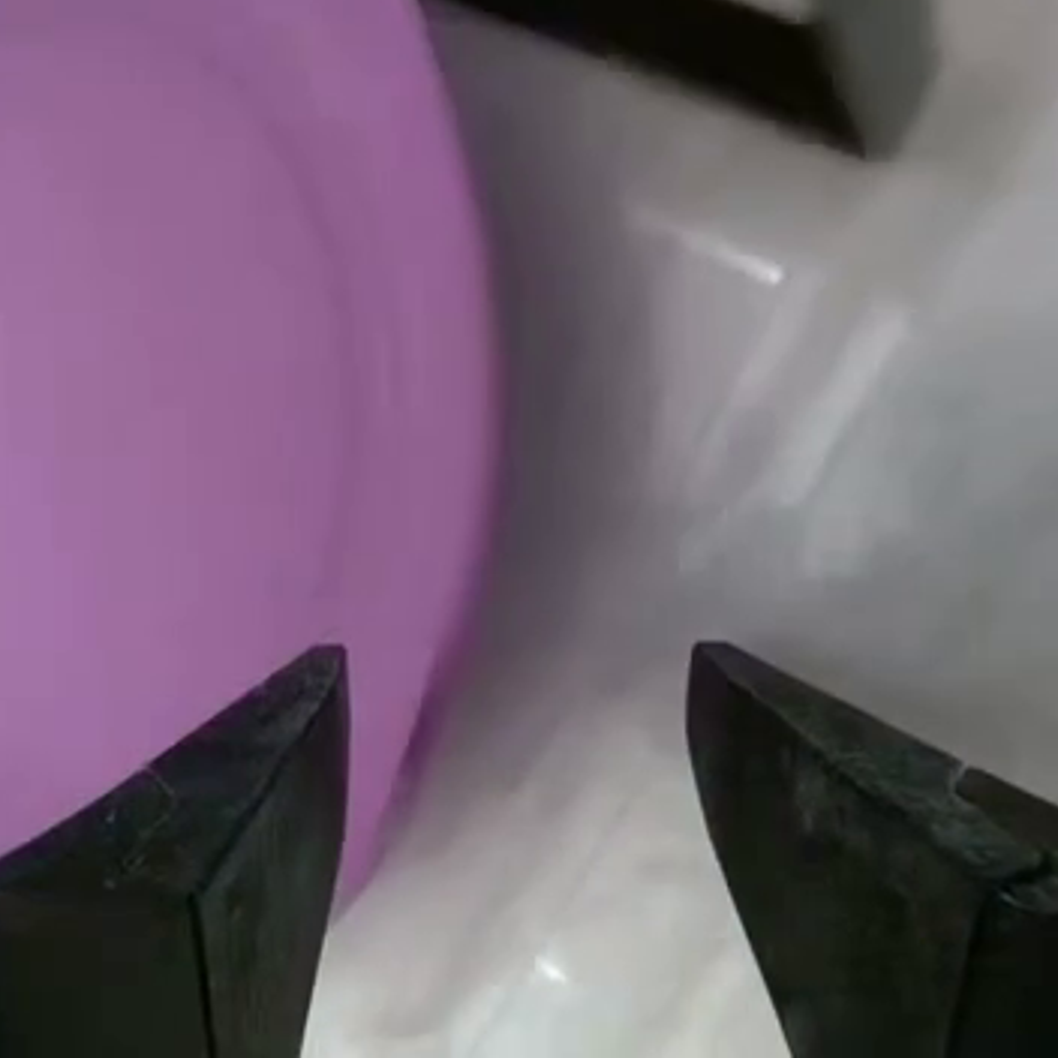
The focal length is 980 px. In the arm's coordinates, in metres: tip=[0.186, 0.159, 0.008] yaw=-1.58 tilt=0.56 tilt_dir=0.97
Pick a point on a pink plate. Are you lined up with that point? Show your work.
Pink plate: pixel (49, 335)
Spot straight below the gripper: (593, 667)
Gap right in the image ≈ -0.097 m
Gap up in the image ≈ 0.050 m
Image right, in the arm's axes = (cos(yaw), sin(yaw)) = (cos(-1.58), sin(-1.58)) = (-0.009, -1.000)
Image up, in the arm's axes = (-sin(yaw), cos(yaw)) = (1.000, -0.009)
Move = gap right × image right + gap up × image up = -0.097 × (-0.009, -1.000) + 0.050 × (1.000, -0.009) = (0.051, 0.097) m
Target = tip + move = (0.186, 0.159) + (0.051, 0.097) = (0.237, 0.256) m
Length of the move = √(0.051² + 0.097²) = 0.110 m
Lined up (within 0.02 m)? 0.110 ≥ 0.02, so no
